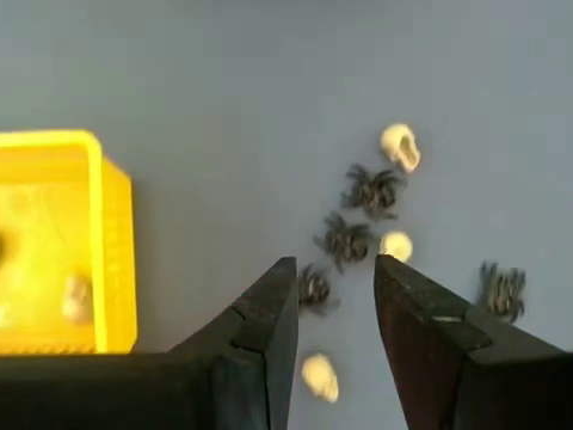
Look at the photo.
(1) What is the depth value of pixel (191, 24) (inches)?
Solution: about 8.6 in
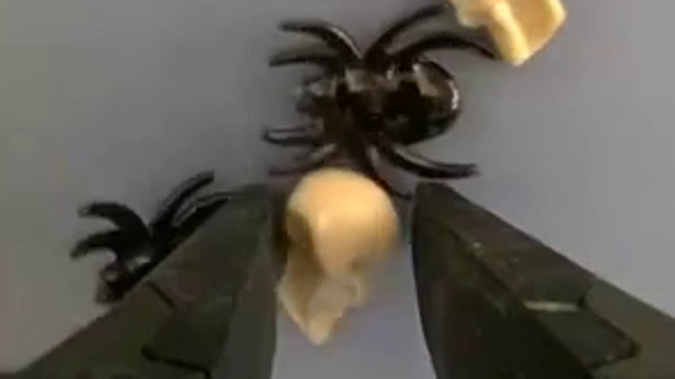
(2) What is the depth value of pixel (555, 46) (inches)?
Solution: about 4.6 in
